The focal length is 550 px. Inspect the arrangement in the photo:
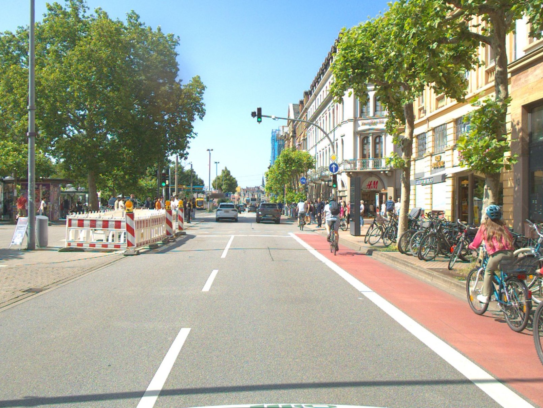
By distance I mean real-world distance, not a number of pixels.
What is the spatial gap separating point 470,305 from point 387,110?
1250cm

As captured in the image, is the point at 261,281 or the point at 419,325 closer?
the point at 419,325

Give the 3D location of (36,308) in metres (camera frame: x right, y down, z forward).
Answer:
(-3.46, 1.47, 8.04)

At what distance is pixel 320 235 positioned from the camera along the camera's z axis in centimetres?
2717

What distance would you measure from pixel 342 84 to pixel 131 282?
921 centimetres

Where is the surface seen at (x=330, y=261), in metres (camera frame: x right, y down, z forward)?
(1.58, 1.46, 14.66)

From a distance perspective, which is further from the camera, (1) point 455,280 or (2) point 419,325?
(1) point 455,280

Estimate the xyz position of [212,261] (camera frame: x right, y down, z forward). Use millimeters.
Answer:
(-1538, 1442, 14398)

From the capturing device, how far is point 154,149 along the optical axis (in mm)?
44784

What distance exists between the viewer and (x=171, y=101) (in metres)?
45.3

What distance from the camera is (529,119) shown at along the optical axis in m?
18.7

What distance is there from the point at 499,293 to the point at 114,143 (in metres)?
41.9

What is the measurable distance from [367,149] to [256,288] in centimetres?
4500

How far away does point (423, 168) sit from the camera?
3000 cm

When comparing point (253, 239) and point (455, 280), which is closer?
point (455, 280)

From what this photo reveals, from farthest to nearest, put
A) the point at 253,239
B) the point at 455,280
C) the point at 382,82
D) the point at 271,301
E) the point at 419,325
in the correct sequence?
the point at 253,239
the point at 382,82
the point at 455,280
the point at 271,301
the point at 419,325

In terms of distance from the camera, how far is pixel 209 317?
722cm

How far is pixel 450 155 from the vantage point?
25631mm

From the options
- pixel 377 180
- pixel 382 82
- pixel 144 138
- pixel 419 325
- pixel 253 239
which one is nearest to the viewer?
pixel 419 325

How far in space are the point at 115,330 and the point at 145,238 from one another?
40.7 ft

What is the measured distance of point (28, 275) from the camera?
12.0 metres

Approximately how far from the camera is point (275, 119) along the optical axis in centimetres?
3289

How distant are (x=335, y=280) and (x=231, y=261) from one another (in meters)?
4.04
